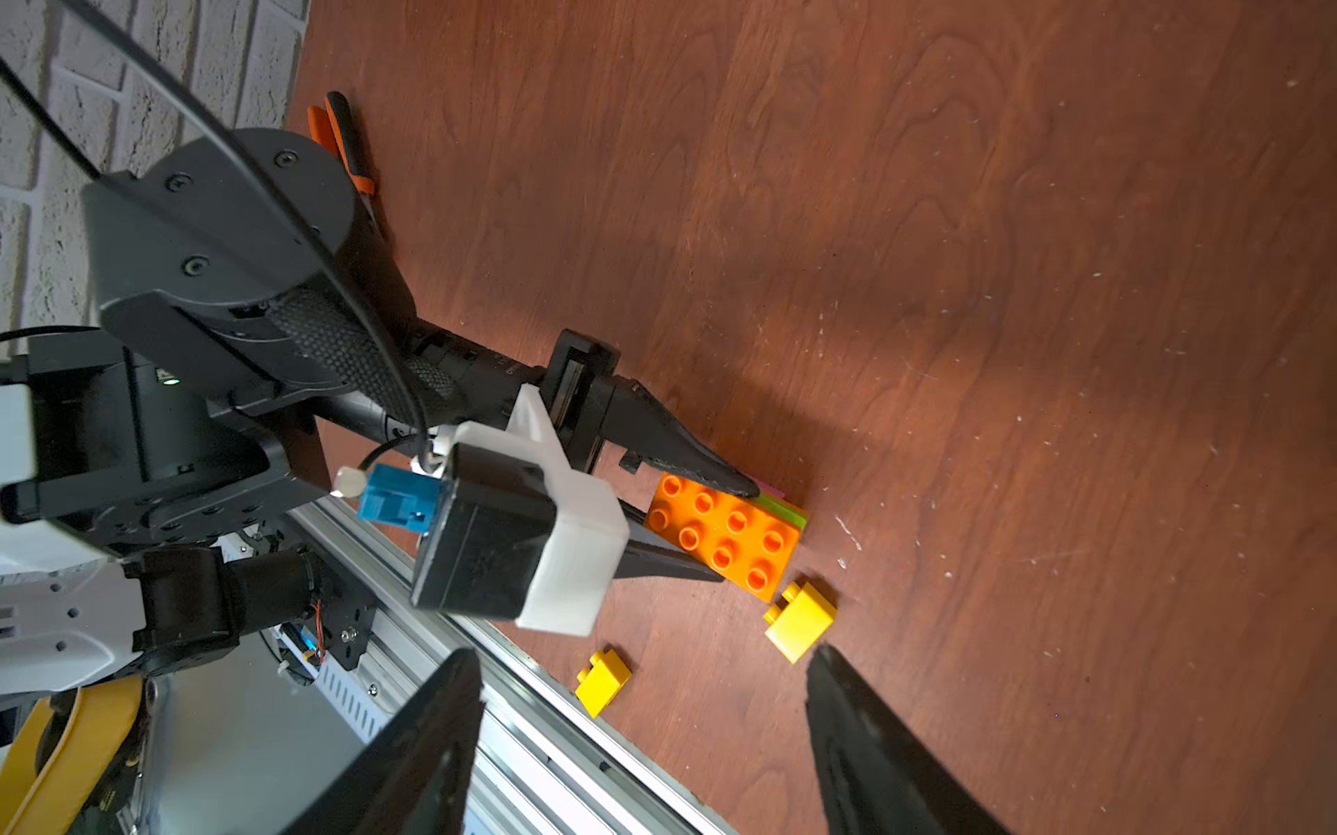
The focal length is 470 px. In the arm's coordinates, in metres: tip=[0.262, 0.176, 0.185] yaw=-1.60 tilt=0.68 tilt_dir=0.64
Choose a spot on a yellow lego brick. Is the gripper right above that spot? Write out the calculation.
Yellow lego brick: at (805, 618)
Where the gripper would land: (769, 553)
Gap right in the picture ~ 0.007 m
Gap up in the picture ~ -0.040 m
Picture right, in the arm's axes = (cos(yaw), sin(yaw)) = (cos(-1.60), sin(-1.60)) = (-0.029, -1.000)
Picture up, in the arm's axes = (-sin(yaw), cos(yaw)) = (1.000, -0.029)
Move = gap right * picture right + gap up * picture up = 0.007 * (-0.029, -1.000) + (-0.040) * (1.000, -0.029) = (-0.040, -0.006) m
New position = tip + move = (0.262, 0.176) + (-0.040, -0.006) = (0.222, 0.170) m
Length of the move = sqrt((-0.040)**2 + (-0.006)**2) = 0.040 m
Lined up (within 0.02 m)? 0.040 >= 0.02, so no
